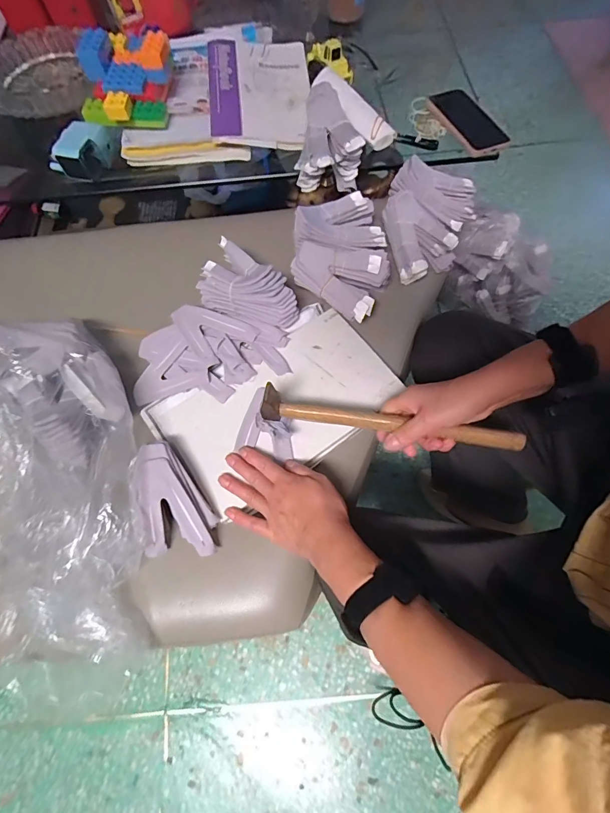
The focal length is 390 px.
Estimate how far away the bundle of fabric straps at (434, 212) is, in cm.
59.4
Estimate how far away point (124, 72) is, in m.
0.608
